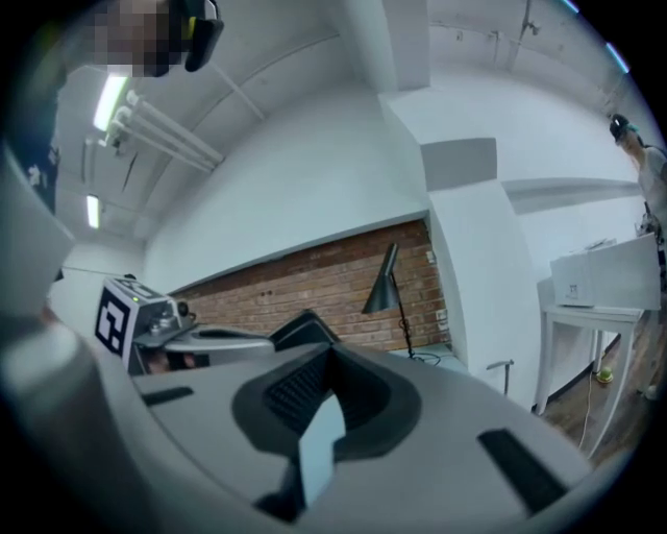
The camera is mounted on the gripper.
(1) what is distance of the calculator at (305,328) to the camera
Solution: 156 mm.
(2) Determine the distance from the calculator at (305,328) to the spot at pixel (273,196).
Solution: 1033 mm.
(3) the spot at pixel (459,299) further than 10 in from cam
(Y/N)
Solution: Y.
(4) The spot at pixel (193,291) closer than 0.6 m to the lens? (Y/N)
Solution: N.
